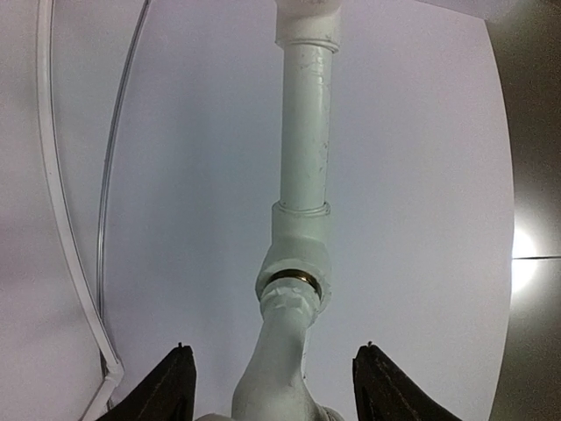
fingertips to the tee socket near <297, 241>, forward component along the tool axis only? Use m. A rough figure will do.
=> The tee socket near <297, 241> is 0.07m ahead.
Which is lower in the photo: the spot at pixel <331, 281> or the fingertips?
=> The fingertips are lower in the photo.
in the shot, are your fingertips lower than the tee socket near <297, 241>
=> Yes.
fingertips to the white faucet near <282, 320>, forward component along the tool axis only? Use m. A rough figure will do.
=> The white faucet near <282, 320> is 0.02m ahead.
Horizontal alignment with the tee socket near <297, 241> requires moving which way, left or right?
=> Right.
